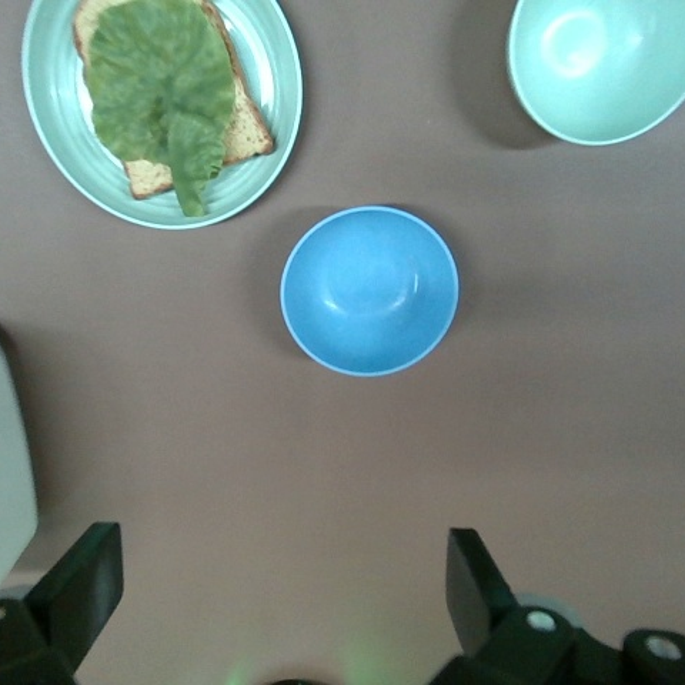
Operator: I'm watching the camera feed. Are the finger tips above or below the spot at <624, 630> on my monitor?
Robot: above
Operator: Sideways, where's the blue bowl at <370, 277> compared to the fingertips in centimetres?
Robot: right 5.2 centimeters
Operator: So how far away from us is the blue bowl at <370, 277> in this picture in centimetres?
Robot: 46.2 centimeters
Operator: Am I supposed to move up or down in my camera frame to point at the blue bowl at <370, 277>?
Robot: up
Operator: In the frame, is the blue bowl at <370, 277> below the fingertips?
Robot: no
